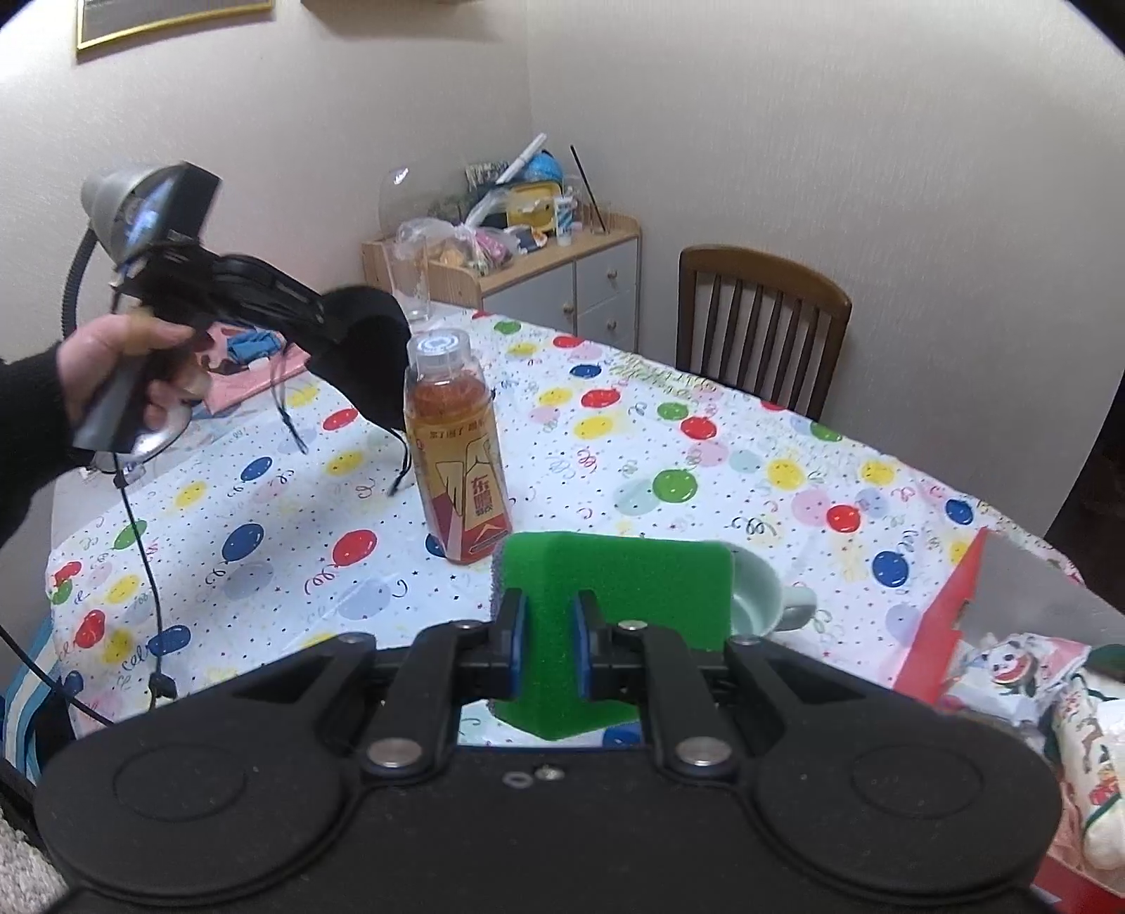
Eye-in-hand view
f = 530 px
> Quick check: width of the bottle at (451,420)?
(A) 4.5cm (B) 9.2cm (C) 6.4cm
C
